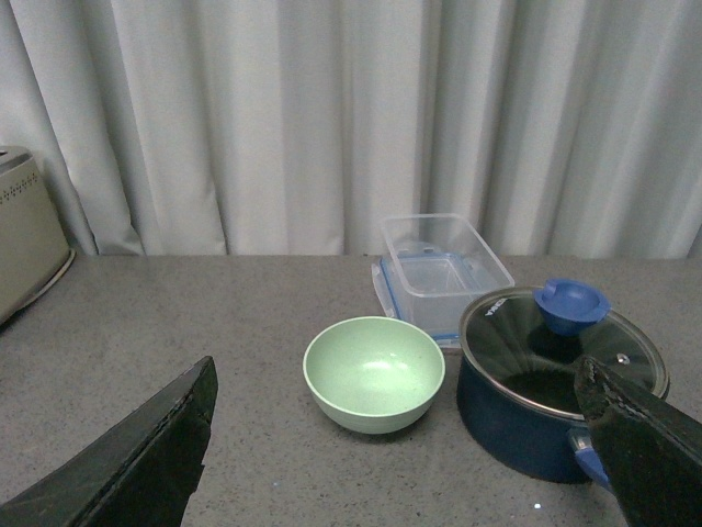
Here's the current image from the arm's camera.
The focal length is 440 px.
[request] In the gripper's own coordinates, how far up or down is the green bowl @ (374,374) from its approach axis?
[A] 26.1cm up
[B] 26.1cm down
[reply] [B] 26.1cm down
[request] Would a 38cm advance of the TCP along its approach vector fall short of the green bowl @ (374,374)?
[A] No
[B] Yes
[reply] [A] No
